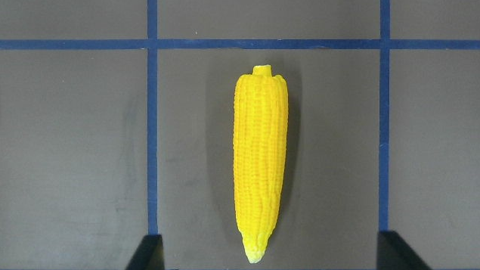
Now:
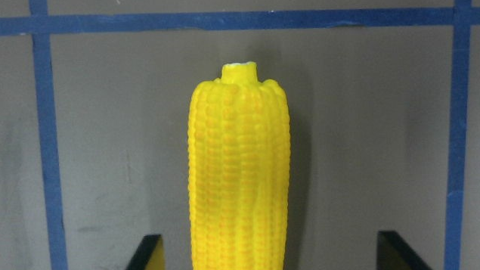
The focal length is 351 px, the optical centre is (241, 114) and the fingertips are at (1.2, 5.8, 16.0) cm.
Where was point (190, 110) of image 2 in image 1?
[237, 88]
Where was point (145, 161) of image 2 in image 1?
[206, 121]
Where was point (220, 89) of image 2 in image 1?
[253, 78]
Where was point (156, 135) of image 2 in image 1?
[213, 105]
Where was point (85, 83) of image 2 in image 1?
[175, 77]
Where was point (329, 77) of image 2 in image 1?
[310, 75]
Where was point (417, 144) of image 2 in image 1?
[361, 115]
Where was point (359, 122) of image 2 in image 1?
[327, 101]
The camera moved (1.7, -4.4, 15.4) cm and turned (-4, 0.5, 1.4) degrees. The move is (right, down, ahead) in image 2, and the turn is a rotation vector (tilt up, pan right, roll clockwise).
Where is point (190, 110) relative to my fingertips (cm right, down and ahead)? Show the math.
Same point in image 1: (237, 88)
Lens distortion: small
With the camera's turn undone = (237, 88) rotated by (4, -0.5, -1.4) degrees = (233, 63)
Parallax in y = 63 - 110 = -47 px
Pixels from centre = 63 - 114 = -51 px
Depth = (focal length · move down - pixels from centre · move ahead) / parallax = (351 · (-4.4) - (-51) · 15.4) / (-47) = (-1544.4 - (-785.4)) / (-47) = -759 / (-47) = 16.1 cm
Right of the camera = (x - centre x) · depth / focal length = (190 - 241) · 16.1 / 351 = -2.3 cm
Down from the camera = (y - centre y) · depth / focal length = (110 - 114) · 16.1 / 351 = -0.2 cm
From the fingertips = (right, down, depth) - fingertips = (-2.3, -0.2, 16.1) - (1.2, 5.8, 16.0) = (-3.5, -6.0, 0.1) cm
Would the fingertips close on that exact spot? no
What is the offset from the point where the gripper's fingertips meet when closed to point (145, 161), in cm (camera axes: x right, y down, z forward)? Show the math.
Same point in image 1: (206, 121)
Lens distortion: small
With the camera's turn undone = (206, 121) rotated by (4, -0.5, -1.4) degrees = (203, 97)
Parallax in y = 97 - 161 = -64 px
Pixels from centre = 97 - 114 = -17 px
Depth = (focal length · move down - pixels from centre · move ahead) / parallax = (351 · (-4.4) - (-17) · 15.4) / (-64) = (-1544.4 - (-261.8)) / (-64) = -1282.6 / (-64) = 20.0 cm
Right of the camera = (x - centre x) · depth / focal length = (145 - 241) · 20.0 / 351 = -5.5 cm
Down from the camera = (y - centre y) · depth / focal length = (161 - 114) · 20.0 / 351 = 2.7 cm
From the fingertips = (right, down, depth) - fingertips = (-5.5, 2.7, 20.0) - (1.2, 5.8, 16.0) = (-6.7, -3.1, 4.0) cm
Would the fingertips close on that exact spot? no
